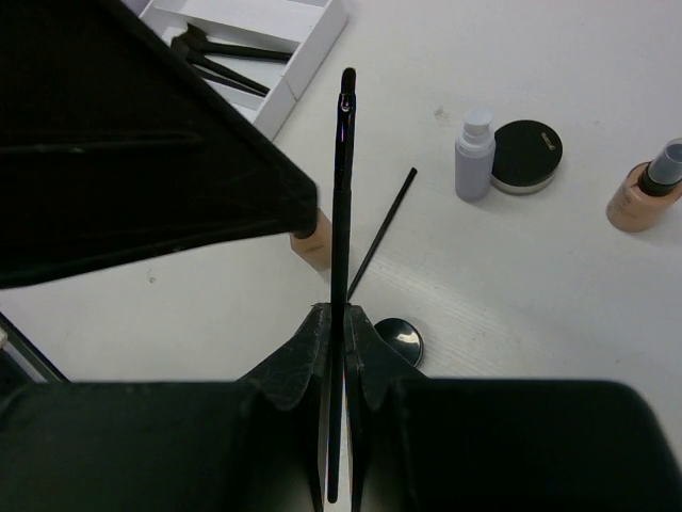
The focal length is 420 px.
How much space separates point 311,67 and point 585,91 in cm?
28.3

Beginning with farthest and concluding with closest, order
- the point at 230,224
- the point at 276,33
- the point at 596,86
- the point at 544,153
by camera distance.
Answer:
1. the point at 276,33
2. the point at 596,86
3. the point at 544,153
4. the point at 230,224

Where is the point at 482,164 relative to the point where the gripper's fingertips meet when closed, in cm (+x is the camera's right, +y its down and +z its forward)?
(11.4, -9.1, 18.0)

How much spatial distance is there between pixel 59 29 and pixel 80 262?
0.144 feet

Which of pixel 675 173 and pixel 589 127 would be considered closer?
pixel 675 173

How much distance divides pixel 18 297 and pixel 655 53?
0.74 metres

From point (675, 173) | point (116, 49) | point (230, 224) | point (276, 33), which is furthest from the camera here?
point (276, 33)

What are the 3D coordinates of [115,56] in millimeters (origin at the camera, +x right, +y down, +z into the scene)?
(-42, -38, 80)

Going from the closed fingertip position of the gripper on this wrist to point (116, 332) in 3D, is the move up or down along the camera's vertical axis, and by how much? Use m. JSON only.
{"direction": "down", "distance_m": 0.063}

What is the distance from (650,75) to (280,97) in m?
0.35

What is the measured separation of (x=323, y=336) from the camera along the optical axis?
11.1 cm

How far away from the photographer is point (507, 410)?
3.2cm

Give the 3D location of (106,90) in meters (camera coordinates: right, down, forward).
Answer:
(-0.045, -0.032, 0.081)

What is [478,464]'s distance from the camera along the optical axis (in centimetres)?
3.0

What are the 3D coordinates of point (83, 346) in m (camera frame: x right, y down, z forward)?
(-0.279, 0.101, 0.458)

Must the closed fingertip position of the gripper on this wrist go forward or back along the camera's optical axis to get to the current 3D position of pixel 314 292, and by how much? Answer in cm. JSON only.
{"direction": "forward", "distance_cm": 25.1}

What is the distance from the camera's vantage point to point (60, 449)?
31 millimetres

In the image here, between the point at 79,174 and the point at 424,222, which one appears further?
the point at 424,222

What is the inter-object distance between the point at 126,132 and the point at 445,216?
335 millimetres

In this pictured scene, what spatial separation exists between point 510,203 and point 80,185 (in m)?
0.36

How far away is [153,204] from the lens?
0.300 feet

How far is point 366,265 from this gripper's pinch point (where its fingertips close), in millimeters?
245

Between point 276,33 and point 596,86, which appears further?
point 276,33

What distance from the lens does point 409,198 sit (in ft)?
1.32

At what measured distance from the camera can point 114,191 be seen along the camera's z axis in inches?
3.41

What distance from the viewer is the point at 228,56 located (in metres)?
0.53

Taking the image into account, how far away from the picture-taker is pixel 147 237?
0.305ft
